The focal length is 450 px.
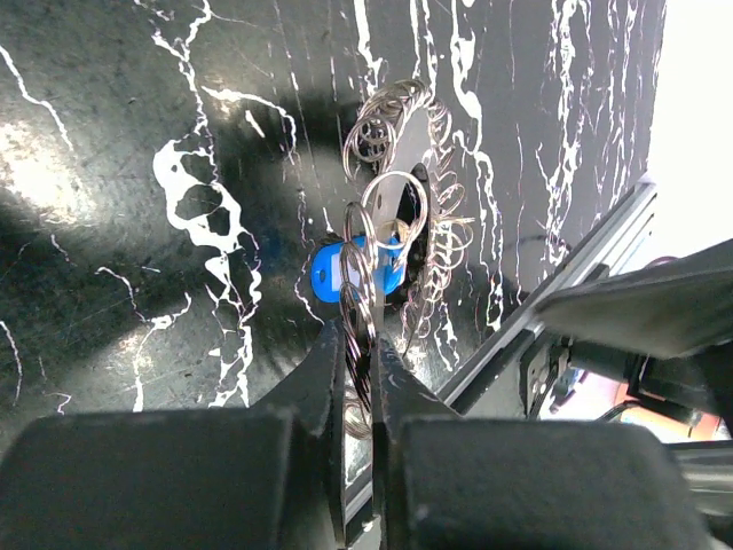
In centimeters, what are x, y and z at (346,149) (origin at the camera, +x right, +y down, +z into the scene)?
(-0.9, -5.5, 18.9)

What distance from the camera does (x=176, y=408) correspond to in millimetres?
165

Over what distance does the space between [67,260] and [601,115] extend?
43.9 cm

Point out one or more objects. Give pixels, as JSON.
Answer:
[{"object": "keyring", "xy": [364, 300]}]

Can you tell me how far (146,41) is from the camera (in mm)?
131

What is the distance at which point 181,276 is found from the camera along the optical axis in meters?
0.155

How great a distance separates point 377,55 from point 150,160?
111 millimetres

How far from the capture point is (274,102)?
16.6 centimetres

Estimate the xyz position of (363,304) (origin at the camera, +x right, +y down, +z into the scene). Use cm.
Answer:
(-0.1, 0.7, 13.1)

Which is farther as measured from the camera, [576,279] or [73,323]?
[576,279]

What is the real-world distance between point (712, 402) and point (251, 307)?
0.175 m

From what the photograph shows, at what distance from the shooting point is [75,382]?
0.451 feet

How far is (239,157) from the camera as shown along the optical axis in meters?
0.161

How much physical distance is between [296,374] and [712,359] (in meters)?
0.156

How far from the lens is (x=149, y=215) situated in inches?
5.62

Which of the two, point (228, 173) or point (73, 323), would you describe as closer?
point (73, 323)

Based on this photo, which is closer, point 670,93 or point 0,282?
point 0,282

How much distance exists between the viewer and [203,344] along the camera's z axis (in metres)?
0.167
